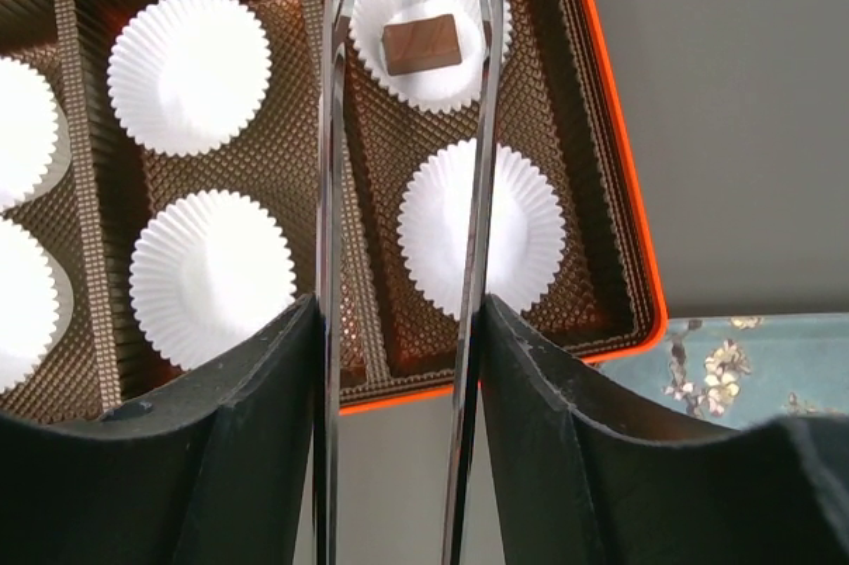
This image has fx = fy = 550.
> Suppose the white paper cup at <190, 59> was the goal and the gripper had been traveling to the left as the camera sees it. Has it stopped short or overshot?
stopped short
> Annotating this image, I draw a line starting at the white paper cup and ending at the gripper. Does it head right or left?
right
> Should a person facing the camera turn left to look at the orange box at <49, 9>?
no
